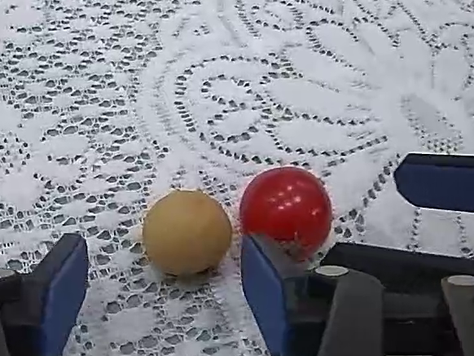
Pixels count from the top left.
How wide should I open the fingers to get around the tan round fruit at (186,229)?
2.7cm
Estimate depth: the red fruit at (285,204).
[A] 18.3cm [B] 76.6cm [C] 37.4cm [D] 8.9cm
[A] 18.3cm
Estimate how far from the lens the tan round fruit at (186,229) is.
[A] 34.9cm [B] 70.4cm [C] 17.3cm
[C] 17.3cm
